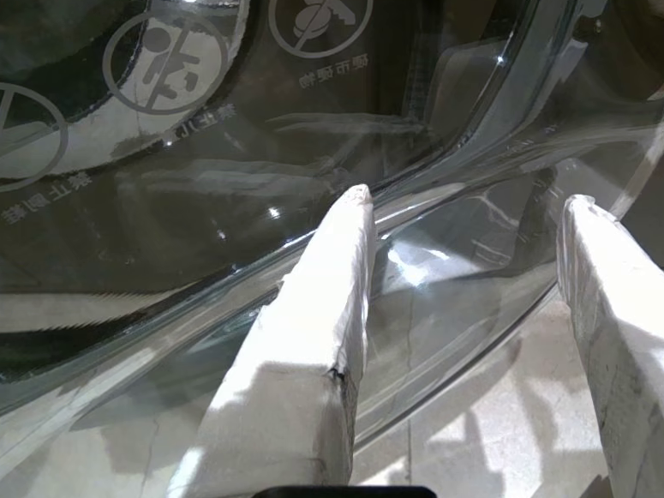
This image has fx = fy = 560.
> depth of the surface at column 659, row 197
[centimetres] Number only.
60.0
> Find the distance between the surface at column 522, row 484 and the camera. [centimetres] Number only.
66.5
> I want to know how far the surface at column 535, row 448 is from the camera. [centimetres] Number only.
68.1
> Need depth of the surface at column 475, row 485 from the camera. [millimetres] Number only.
674
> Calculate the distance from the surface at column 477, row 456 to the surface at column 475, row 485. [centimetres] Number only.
3.4
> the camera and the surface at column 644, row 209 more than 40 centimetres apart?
Yes
